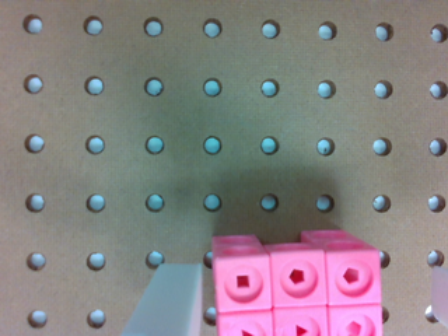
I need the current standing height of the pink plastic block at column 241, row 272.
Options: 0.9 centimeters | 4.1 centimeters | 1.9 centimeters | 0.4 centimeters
4.1 centimeters
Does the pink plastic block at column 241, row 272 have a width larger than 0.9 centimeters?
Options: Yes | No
Yes
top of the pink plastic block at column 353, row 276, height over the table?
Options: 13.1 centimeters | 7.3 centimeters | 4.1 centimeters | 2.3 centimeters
4.1 centimeters
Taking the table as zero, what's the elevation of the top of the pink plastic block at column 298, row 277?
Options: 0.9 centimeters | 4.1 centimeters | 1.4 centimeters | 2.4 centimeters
4.1 centimeters
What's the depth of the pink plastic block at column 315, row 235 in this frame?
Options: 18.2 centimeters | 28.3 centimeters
18.2 centimeters
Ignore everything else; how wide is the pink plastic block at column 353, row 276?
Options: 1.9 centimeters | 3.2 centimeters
1.9 centimeters
